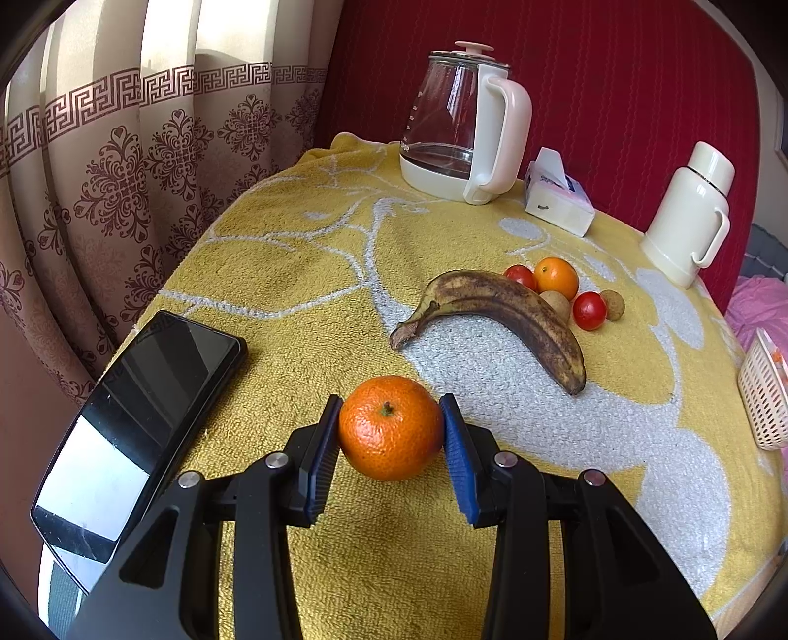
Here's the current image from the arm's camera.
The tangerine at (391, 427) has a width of 1.4 in.
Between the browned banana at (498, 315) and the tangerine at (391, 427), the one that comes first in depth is the tangerine.
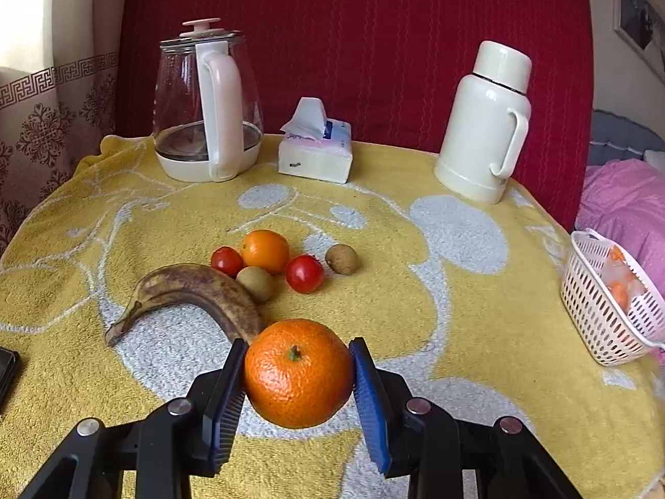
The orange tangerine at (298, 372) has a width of 1.4 in.
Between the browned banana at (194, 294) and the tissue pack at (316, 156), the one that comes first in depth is the browned banana.
